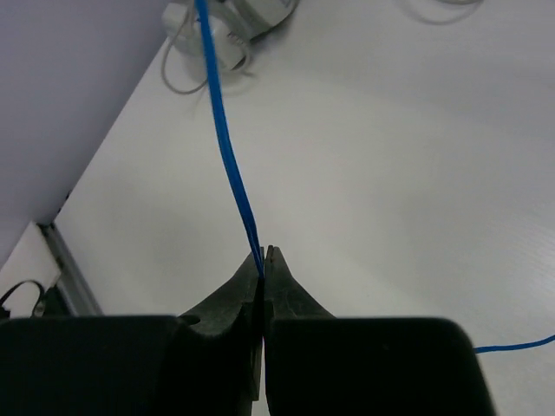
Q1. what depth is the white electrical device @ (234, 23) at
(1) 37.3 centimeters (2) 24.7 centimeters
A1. 1

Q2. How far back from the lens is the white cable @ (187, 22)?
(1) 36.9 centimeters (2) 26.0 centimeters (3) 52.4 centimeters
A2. 1

